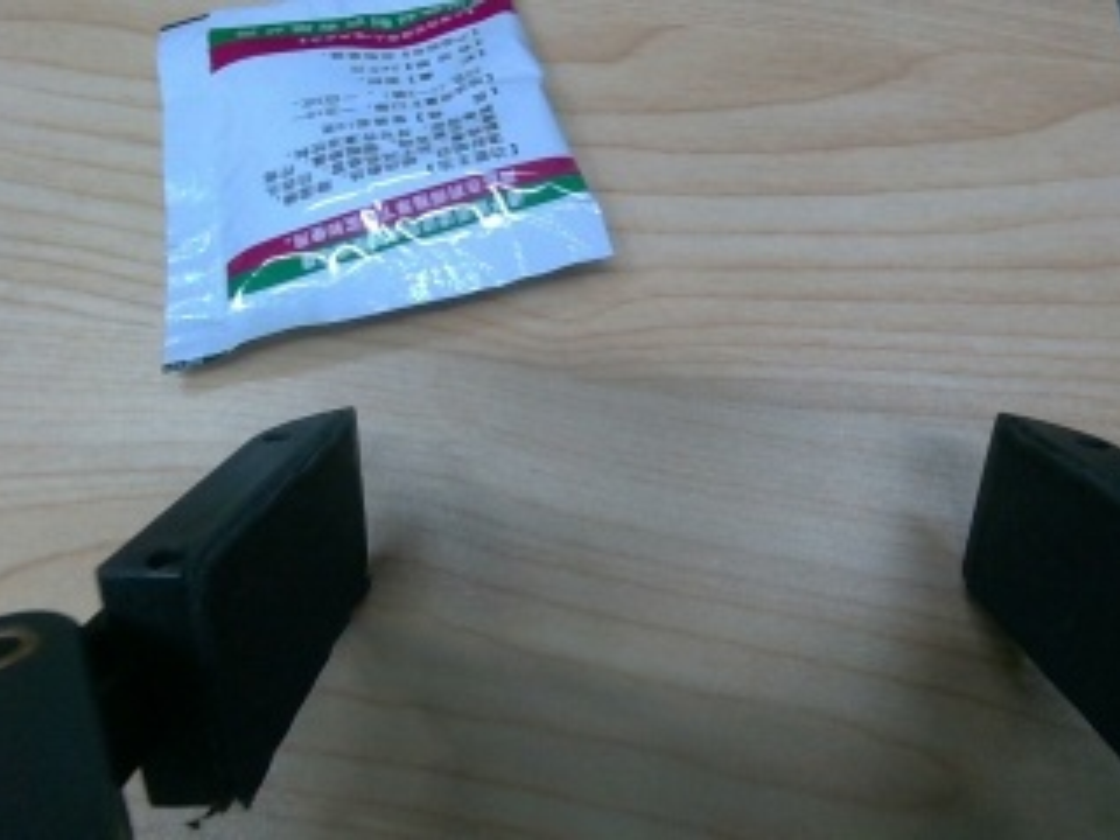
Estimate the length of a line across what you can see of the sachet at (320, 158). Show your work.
True span ≈ 6.8 cm
Edge pixels: (166, 198), (549, 100)
Apparent span = √((549 − 166)² + (198 − 100)²) = 395 px
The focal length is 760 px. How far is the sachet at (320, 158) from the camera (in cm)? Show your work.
Depth = focal length × true span / apparent span = 760 × 6.8 / 395 = 13.1 cm
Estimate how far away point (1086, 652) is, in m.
0.073
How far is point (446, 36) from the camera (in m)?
0.143
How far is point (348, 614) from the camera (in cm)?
9.4
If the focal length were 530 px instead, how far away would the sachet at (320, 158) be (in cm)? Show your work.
Depth = focal length × true span / apparent span = 530 × 6.8 / 395 = 9.1 cm
